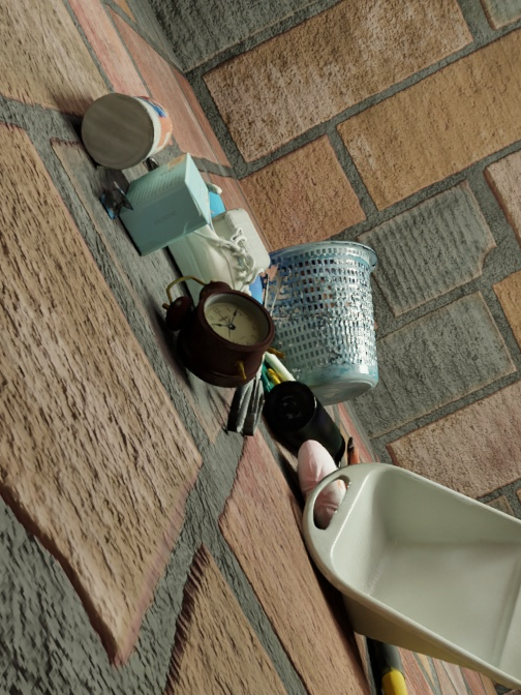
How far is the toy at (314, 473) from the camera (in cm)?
119.7
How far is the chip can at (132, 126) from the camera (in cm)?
100.5
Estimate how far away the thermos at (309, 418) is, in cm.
128.7
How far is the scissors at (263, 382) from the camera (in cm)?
95.7
